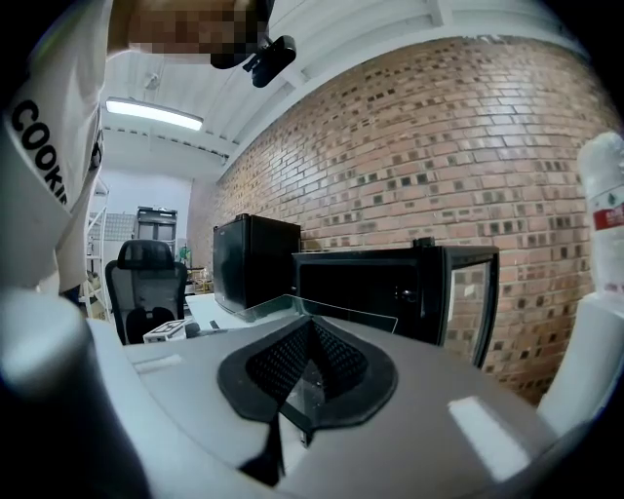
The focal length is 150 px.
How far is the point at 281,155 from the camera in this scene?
42.63 inches

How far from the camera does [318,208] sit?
2.729ft

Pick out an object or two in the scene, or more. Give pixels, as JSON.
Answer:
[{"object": "glass", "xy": [341, 315]}]

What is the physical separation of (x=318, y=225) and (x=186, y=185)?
5.79 metres

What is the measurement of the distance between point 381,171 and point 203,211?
374.8 cm

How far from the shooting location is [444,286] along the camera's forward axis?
168 mm

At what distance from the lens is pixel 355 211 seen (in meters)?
0.69

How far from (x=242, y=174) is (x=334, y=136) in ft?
4.15

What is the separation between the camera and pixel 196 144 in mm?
1717

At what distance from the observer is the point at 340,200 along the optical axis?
0.74 meters

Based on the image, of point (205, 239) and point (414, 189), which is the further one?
point (205, 239)

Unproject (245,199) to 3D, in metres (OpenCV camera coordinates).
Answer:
(-0.718, -0.488, 1.446)

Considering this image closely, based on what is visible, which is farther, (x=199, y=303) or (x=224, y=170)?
(x=224, y=170)

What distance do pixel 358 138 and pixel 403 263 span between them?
2.425ft

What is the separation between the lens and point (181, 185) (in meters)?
3.87

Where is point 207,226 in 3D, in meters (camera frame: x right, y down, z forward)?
(-2.121, -0.376, 2.577)

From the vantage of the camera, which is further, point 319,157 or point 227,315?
point 319,157

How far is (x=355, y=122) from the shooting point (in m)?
0.68
